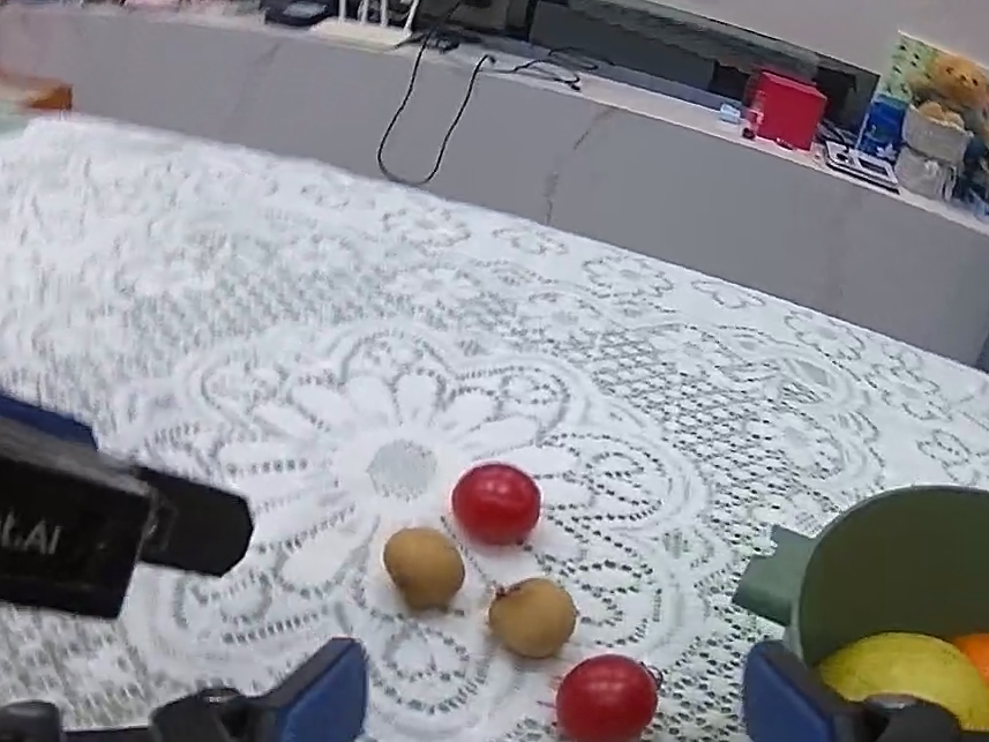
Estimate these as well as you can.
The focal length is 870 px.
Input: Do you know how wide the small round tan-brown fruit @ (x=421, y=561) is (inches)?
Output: 0.9 inches
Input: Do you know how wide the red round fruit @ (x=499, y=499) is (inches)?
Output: 1.3 inches
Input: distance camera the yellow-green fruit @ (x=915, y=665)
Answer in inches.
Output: 8.9 inches
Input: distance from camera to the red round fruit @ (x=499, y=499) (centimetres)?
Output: 31.5 centimetres
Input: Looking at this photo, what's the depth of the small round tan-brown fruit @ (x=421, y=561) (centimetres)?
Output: 28.0 centimetres
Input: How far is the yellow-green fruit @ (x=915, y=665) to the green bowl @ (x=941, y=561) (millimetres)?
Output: 60 millimetres
